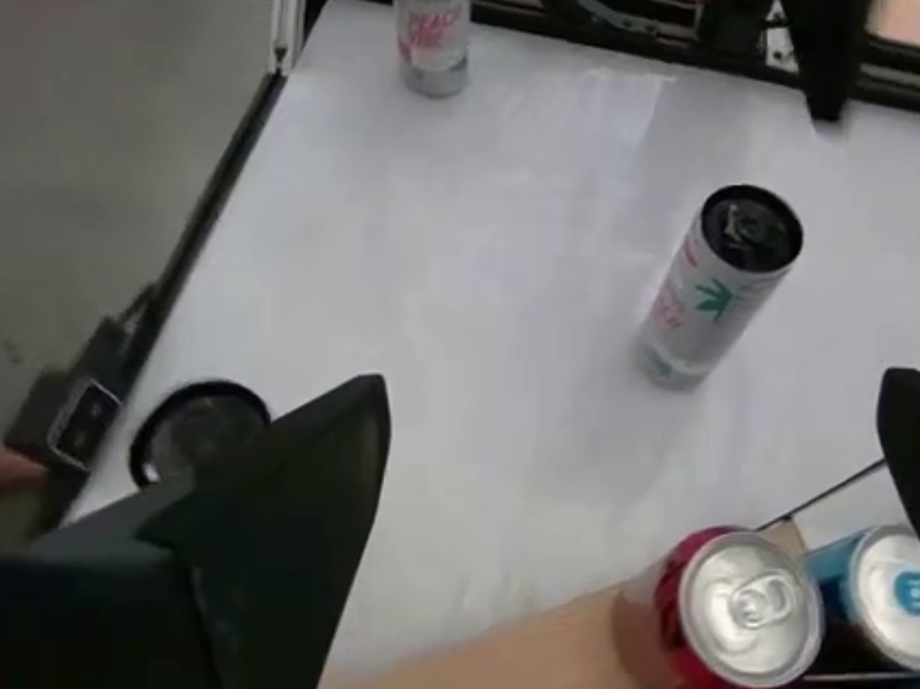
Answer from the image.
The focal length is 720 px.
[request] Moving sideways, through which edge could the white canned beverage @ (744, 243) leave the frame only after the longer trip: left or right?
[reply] left
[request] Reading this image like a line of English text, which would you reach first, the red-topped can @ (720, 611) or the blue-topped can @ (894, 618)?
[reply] the red-topped can
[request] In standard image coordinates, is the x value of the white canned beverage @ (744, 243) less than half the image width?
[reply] no
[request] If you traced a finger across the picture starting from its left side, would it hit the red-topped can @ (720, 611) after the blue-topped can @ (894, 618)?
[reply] no
